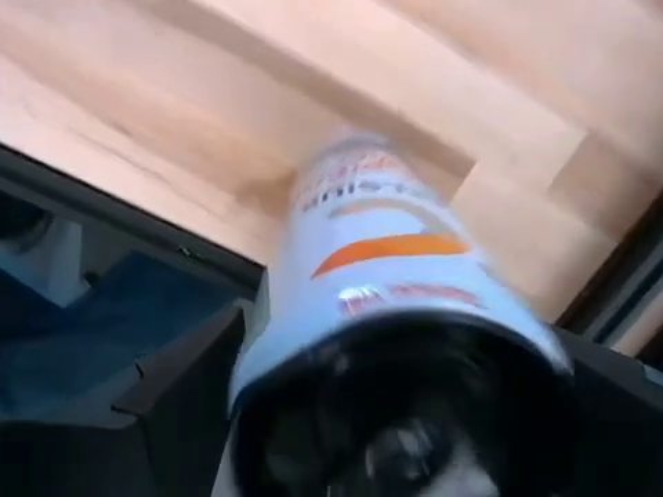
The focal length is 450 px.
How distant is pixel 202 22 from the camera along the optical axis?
0.187 meters

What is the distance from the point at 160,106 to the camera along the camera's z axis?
19.9 cm

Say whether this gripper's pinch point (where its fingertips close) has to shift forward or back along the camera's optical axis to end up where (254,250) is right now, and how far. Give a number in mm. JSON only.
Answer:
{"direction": "forward", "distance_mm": 118}

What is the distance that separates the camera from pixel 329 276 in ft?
0.271

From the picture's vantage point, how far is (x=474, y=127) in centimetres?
20.4

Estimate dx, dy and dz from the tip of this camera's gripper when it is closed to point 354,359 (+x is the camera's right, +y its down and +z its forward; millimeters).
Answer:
(-9, -1, -38)

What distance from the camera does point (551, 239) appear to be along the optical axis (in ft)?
0.740

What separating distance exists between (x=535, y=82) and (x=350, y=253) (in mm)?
158

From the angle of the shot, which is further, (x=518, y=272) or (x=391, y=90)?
(x=518, y=272)

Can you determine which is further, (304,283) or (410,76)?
(410,76)

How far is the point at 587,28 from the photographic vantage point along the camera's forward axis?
0.616 ft

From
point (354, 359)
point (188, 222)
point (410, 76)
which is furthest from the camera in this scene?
point (188, 222)

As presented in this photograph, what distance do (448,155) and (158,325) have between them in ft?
1.919

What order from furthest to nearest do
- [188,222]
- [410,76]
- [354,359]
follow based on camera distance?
1. [188,222]
2. [410,76]
3. [354,359]

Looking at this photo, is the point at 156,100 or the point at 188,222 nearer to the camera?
the point at 156,100

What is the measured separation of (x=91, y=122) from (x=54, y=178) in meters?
0.034

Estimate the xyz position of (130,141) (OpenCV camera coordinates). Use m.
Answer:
(-0.092, -0.049, 0.205)

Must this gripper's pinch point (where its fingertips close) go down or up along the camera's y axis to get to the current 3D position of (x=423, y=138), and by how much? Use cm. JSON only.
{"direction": "up", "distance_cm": 6.9}

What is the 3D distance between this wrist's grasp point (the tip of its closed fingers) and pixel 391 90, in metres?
0.126

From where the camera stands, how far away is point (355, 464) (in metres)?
0.072

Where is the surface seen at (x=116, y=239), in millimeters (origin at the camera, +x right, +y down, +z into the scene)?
(-107, -4, 224)

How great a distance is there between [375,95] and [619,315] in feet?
0.539

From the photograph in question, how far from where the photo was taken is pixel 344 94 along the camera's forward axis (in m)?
0.198

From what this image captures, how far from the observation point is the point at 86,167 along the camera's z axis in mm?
210

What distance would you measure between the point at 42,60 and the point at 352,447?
0.208 m

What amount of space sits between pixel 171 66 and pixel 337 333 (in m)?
0.169

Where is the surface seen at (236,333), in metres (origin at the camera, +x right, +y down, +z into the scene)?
(-0.020, 0.018, 0.094)
